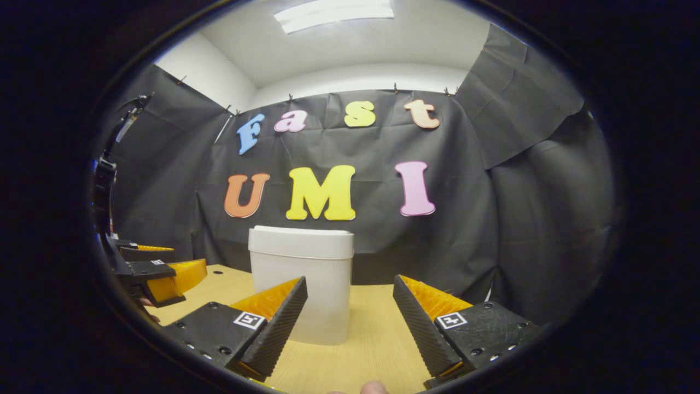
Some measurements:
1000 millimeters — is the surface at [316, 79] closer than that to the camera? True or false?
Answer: false
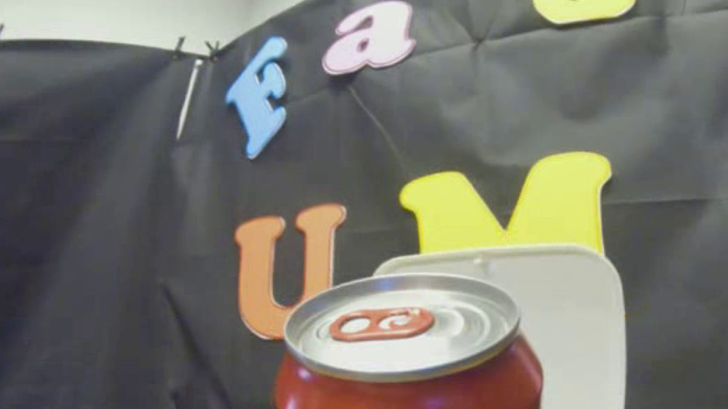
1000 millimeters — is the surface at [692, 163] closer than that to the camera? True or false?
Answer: true
